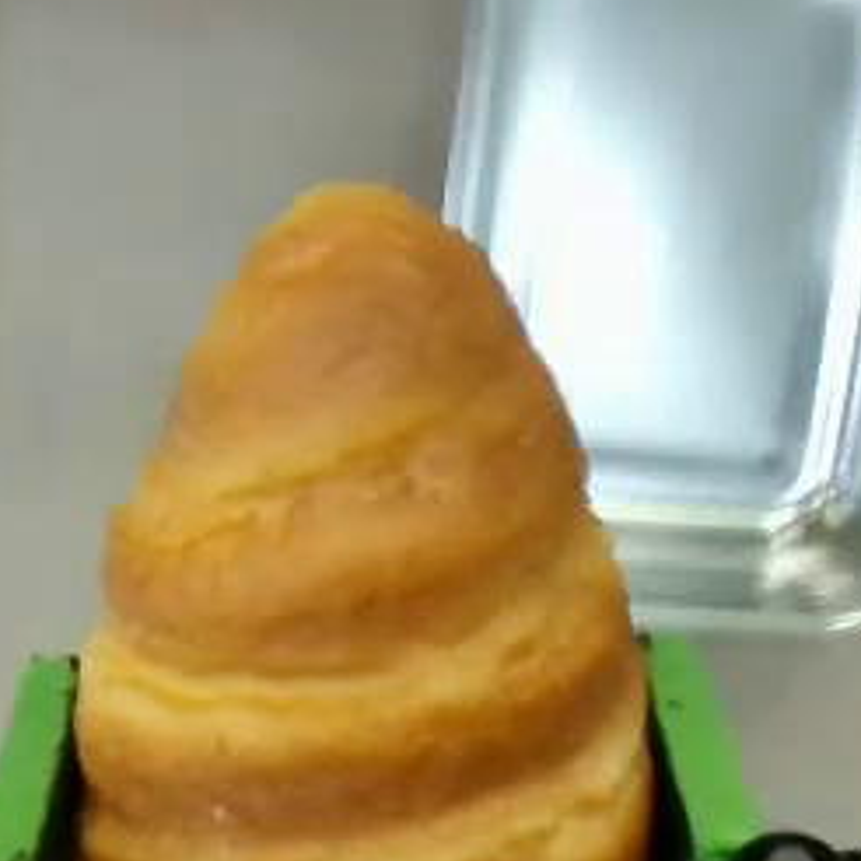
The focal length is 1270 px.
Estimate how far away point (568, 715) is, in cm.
11.9
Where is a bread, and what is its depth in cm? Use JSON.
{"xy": [365, 670], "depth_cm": 11.6}
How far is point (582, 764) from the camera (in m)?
0.120
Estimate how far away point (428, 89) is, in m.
0.312
